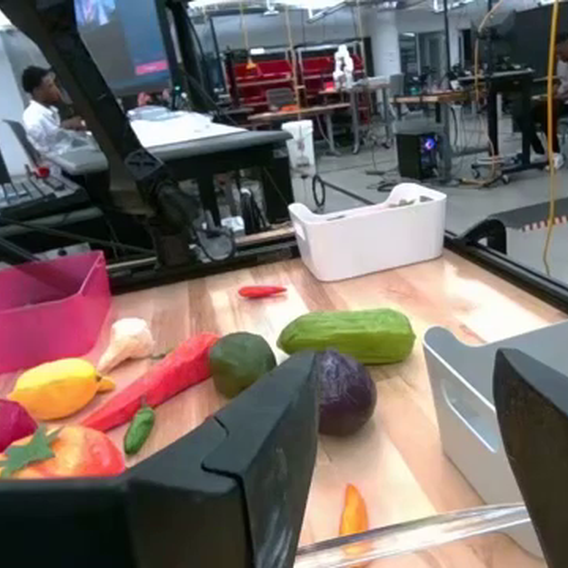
Using the camera on my hand, how far up or down is the dark green vegetable located at x=142, y=420 from where I point? A rough figure will do.
down by 18 centimetres
How far ahead along the tool axis is the dark green vegetable located at x=142, y=420 from the TCP? A rough figure will do.
24 centimetres
Give me the range from the camera to the cucumber located at x=368, y=333. A rough figure will do.
44 centimetres
Looking at the image, how far left or right of the fingertips is the dark green vegetable located at x=142, y=420? A rough figure will do.
left by 18 centimetres
